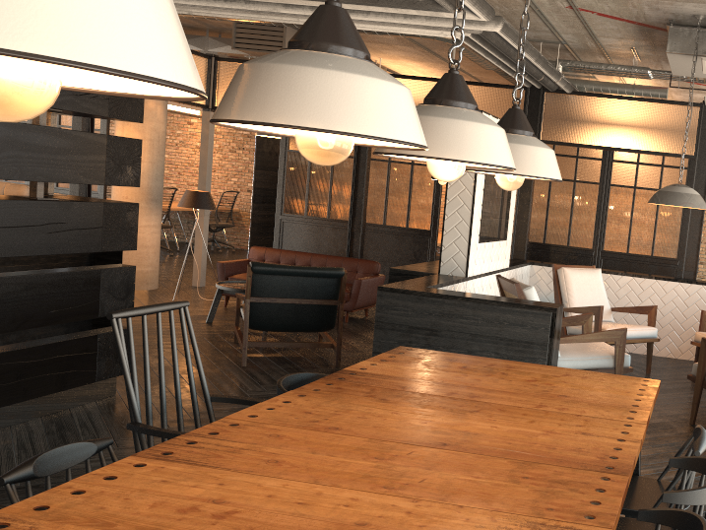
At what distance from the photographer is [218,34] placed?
11.5 m

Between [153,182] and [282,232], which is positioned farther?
[282,232]

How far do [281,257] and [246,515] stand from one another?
7955 mm

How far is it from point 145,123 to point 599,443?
858 cm

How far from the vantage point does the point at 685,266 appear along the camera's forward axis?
8536 millimetres

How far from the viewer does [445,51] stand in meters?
9.98

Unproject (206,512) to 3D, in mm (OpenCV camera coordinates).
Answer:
(-280, 503, 1816)

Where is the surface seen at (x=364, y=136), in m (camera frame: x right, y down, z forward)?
(0.02, -0.20, 1.37)

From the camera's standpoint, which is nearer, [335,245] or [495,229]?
[495,229]

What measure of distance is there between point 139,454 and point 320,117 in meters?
1.14

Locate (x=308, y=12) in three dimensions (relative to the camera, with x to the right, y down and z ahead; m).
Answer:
(-0.30, -1.93, 6.77)

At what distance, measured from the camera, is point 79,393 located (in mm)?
5495

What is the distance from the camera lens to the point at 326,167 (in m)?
11.4

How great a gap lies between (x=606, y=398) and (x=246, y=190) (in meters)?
13.7

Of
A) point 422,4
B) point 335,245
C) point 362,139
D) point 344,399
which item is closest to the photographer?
point 362,139

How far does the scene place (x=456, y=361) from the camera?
11.2 ft

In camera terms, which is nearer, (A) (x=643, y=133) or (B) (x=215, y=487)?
(B) (x=215, y=487)

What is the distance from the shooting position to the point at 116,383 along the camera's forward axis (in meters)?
6.06

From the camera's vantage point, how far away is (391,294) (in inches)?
214

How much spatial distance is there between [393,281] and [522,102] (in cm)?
354

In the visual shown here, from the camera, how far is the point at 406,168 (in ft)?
35.9

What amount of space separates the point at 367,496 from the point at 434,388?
107 centimetres

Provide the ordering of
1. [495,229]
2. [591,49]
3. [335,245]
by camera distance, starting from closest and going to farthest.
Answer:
1. [495,229]
2. [591,49]
3. [335,245]
